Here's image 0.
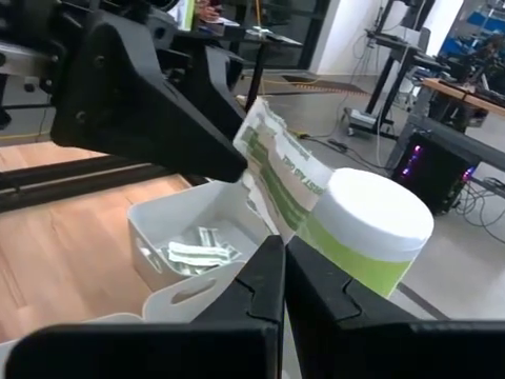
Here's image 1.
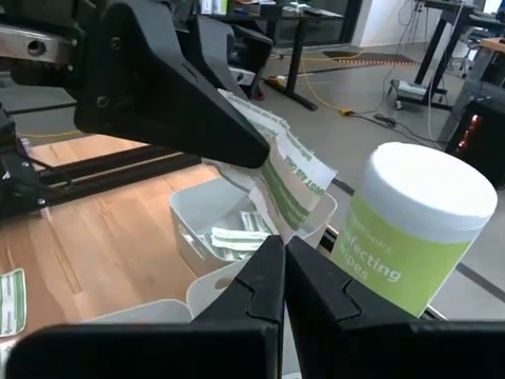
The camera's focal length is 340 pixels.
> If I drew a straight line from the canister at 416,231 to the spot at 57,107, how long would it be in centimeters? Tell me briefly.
About 281.0 centimeters apart.
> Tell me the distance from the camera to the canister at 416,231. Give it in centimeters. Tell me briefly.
26.1 centimeters or so.
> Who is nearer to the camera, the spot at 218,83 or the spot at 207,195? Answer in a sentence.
The spot at 218,83 is in front.
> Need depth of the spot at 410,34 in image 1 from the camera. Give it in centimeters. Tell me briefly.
Looks like 482.2 centimeters.
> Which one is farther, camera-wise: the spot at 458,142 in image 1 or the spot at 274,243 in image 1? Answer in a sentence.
The more distant is the spot at 458,142 in image 1.
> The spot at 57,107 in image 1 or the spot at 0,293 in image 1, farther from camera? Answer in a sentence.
The spot at 57,107 in image 1 is further away.
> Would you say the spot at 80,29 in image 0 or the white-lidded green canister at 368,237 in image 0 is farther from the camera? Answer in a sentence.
The white-lidded green canister at 368,237 in image 0, it's more distant.
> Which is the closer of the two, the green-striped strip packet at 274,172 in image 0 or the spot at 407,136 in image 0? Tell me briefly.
Looks like the green-striped strip packet at 274,172 in image 0.
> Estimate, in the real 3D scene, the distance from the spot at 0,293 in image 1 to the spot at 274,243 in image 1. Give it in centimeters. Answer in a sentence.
My estimate is 41.3 centimeters.
